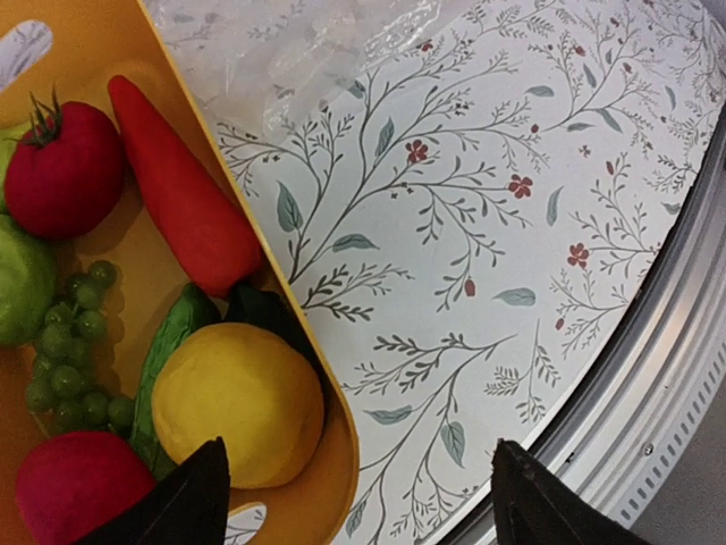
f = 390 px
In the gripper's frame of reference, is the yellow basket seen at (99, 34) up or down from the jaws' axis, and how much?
143 mm up

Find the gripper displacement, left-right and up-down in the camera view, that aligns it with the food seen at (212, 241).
67 mm to the left; 26 mm up

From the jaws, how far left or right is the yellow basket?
160 mm to the left

